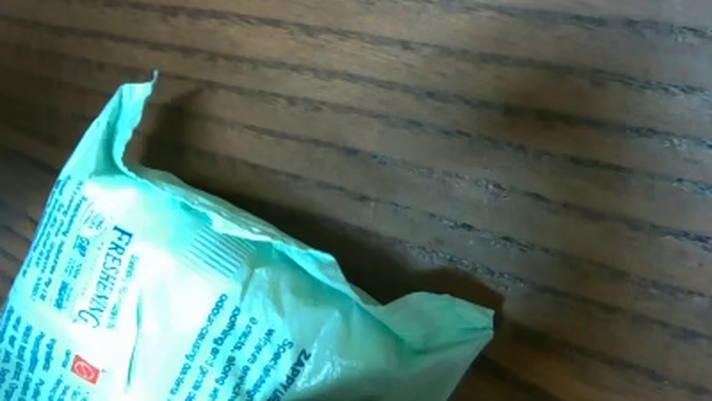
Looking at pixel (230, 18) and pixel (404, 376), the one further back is pixel (230, 18).
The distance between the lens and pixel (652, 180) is 9.1 cm.
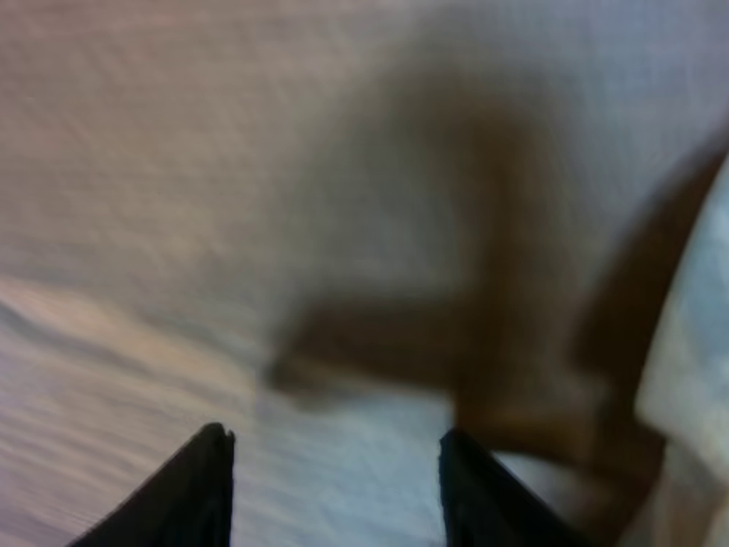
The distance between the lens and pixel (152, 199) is 10.9 cm.
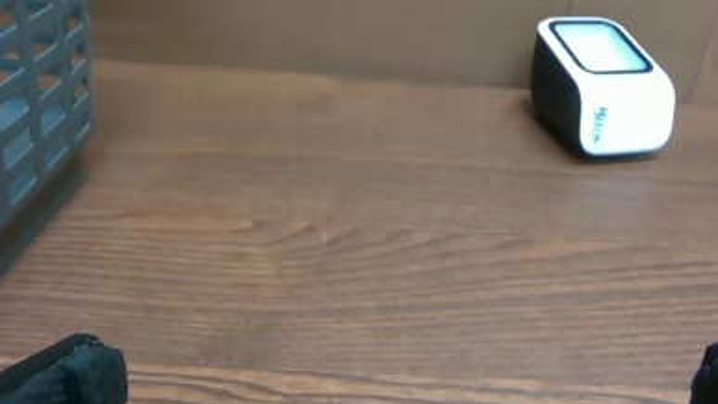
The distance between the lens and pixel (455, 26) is 58.9 cm.
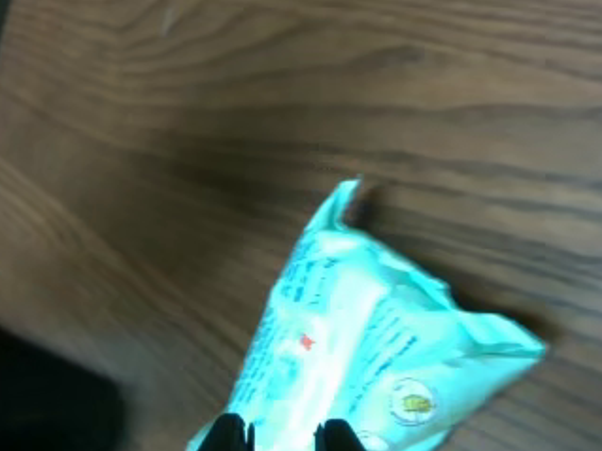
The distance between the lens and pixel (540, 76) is 17.4 cm.
